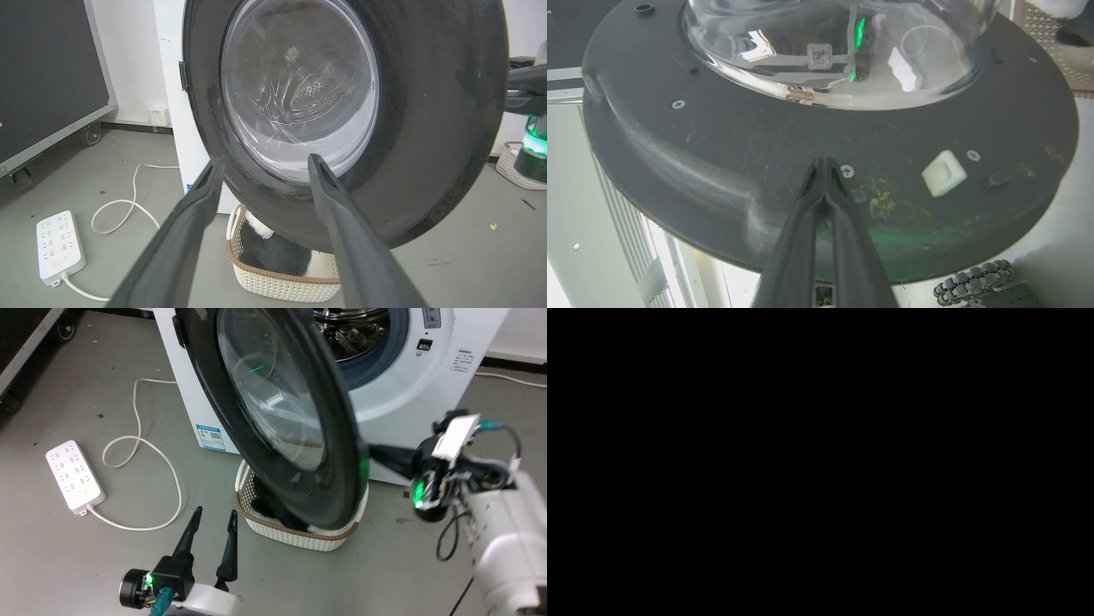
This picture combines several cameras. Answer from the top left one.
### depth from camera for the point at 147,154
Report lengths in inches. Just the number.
40.1

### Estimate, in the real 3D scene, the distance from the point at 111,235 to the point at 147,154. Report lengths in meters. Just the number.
0.470

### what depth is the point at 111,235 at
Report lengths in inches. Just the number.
24.8

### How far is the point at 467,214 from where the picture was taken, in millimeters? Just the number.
787

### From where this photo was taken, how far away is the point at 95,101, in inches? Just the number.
39.4

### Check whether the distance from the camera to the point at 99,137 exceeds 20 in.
yep

